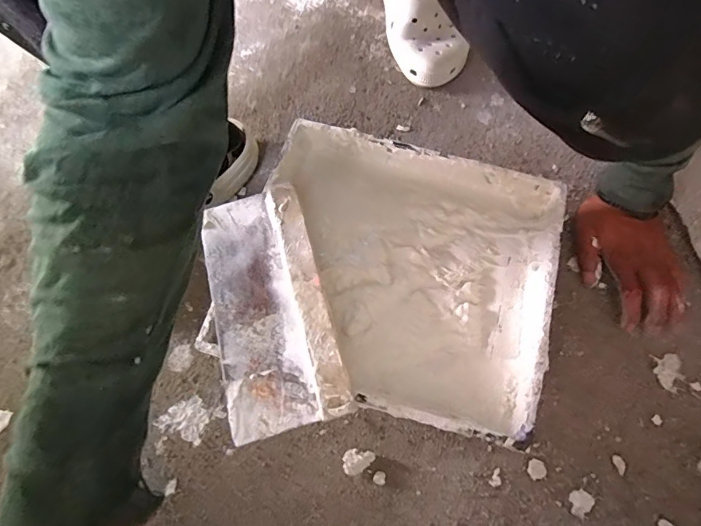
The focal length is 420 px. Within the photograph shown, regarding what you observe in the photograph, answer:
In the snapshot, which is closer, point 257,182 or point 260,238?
point 260,238

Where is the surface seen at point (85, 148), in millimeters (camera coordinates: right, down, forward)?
(-151, -66, 246)

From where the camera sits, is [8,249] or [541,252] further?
[8,249]

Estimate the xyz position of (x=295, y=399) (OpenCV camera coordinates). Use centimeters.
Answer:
(-4.8, 12.3, 38.9)

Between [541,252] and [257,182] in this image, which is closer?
[541,252]

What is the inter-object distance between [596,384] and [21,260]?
2.304 ft

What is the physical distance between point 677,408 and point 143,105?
0.57 meters

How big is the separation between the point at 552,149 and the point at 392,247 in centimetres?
28.6

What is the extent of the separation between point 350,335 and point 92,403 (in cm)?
23.8

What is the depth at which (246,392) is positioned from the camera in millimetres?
396

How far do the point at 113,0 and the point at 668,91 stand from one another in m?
0.30

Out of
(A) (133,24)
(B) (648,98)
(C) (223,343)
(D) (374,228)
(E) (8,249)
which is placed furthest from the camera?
(E) (8,249)

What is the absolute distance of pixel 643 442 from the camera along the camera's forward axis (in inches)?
17.24

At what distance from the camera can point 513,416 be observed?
40.6 cm

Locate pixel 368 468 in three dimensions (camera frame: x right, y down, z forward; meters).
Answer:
(0.020, 0.211, 0.441)

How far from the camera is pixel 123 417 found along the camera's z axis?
0.930 feet

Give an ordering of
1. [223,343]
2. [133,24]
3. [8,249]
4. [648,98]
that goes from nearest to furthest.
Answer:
[133,24], [648,98], [223,343], [8,249]

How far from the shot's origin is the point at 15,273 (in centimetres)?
53.6

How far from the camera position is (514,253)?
47.6cm

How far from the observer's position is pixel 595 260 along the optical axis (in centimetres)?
48.9

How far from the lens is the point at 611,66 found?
0.861 ft

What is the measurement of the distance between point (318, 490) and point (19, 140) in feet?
2.03

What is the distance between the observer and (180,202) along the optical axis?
0.938ft
